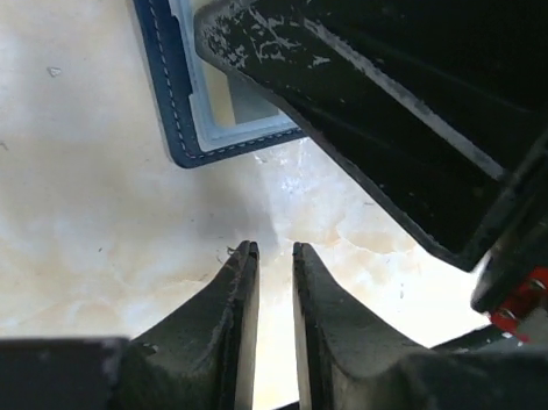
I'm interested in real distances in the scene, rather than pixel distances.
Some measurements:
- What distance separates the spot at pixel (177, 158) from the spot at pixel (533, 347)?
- Somewhere around 9.7 centimetres.
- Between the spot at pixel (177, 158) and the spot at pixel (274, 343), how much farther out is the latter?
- It's 3.7 centimetres farther away.
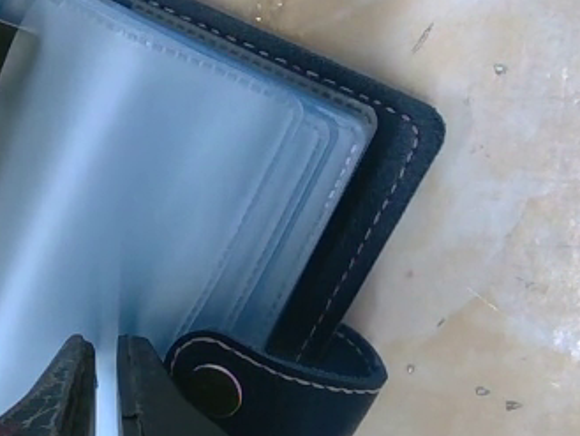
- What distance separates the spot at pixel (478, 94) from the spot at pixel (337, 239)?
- Somewhere around 3.3 centimetres.
